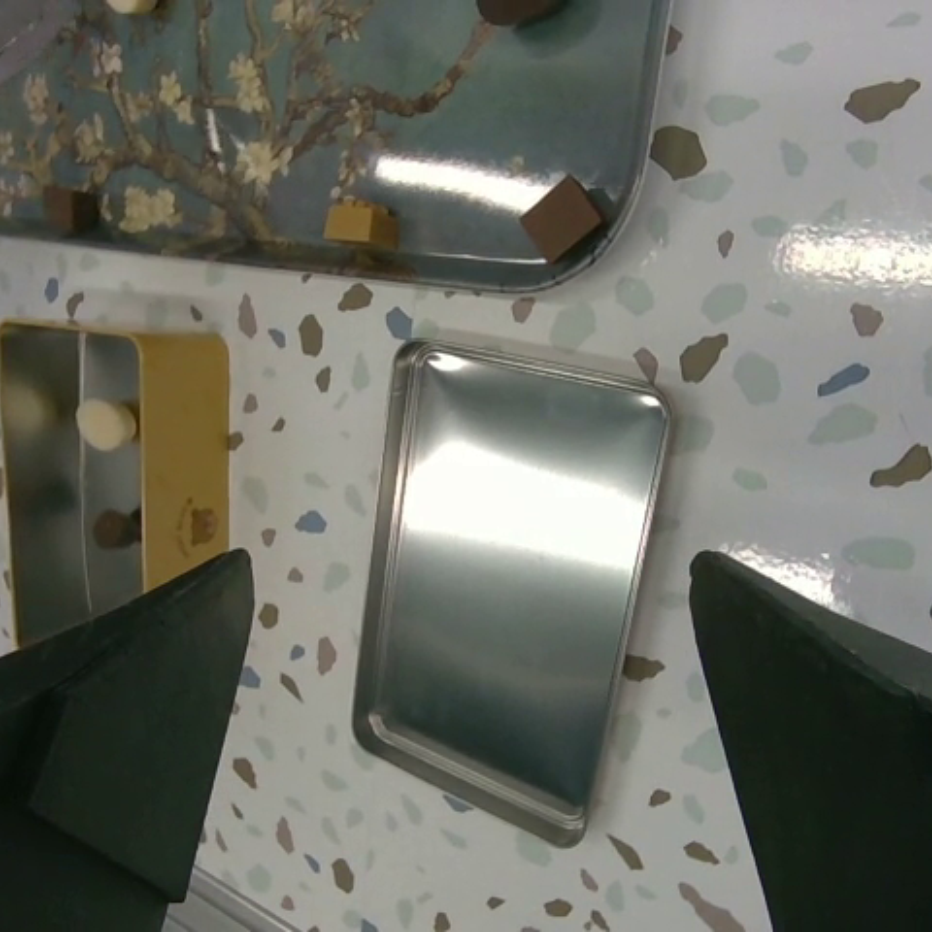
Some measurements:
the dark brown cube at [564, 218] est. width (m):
0.024
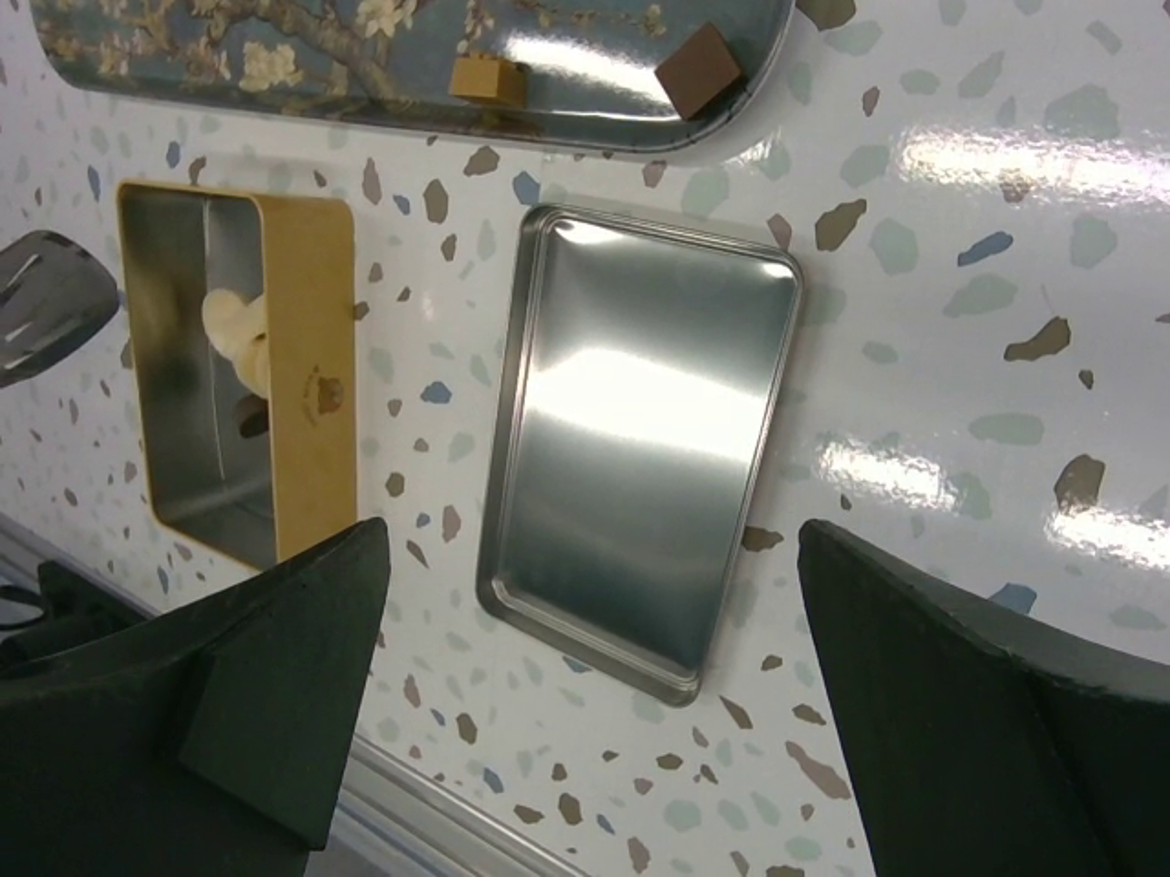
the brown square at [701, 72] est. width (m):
0.023
